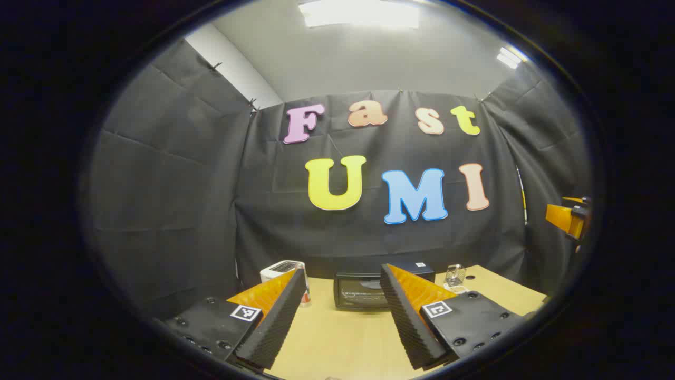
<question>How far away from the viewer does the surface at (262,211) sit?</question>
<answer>38.4 in.</answer>
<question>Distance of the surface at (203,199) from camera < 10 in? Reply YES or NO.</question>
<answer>NO.</answer>
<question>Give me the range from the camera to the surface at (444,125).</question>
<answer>36.0 in.</answer>
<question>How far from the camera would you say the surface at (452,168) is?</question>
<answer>33.4 in.</answer>
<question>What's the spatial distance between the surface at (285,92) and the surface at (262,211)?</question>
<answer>101.6 in.</answer>
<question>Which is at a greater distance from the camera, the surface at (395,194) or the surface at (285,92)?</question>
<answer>The surface at (285,92).</answer>
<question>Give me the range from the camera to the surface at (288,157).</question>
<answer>41.8 in.</answer>
